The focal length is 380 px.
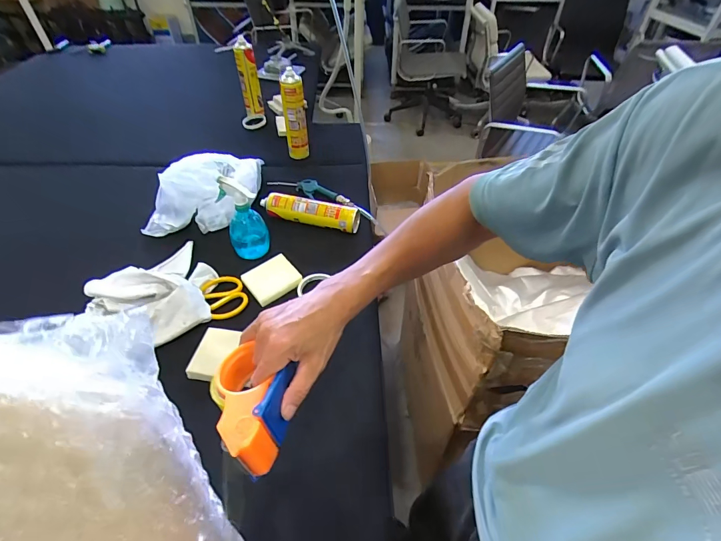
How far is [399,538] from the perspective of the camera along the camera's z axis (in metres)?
1.131

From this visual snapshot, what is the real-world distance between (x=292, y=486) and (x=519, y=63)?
185.2 centimetres

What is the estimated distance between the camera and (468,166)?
1065mm

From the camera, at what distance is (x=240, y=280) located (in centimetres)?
85.4

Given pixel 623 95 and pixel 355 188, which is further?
pixel 623 95

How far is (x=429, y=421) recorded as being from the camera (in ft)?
3.598

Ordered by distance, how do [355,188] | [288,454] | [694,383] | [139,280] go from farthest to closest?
[355,188] > [139,280] > [288,454] > [694,383]

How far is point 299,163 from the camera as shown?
1.251 m

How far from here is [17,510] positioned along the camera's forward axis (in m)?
0.208

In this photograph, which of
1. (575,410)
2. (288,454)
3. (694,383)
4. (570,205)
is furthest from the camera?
(288,454)

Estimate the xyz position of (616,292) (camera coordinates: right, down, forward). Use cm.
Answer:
(17.2, 1.5, 25.6)

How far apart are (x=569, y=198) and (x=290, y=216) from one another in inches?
29.85

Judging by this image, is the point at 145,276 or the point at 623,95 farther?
the point at 623,95

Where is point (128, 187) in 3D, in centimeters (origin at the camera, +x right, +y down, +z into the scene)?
(-72.9, -26.1, 120.2)

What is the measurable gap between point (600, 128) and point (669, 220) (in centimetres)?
10.3

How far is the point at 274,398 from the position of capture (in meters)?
0.393

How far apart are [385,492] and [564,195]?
49.8 cm

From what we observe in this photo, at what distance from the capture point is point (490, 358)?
0.704m

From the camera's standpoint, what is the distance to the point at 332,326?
0.436 m

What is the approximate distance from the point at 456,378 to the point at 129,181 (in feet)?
3.691

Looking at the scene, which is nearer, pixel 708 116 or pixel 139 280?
pixel 708 116

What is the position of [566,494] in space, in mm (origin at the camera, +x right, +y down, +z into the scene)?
(156, 170, 290)

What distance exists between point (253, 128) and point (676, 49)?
1995 mm
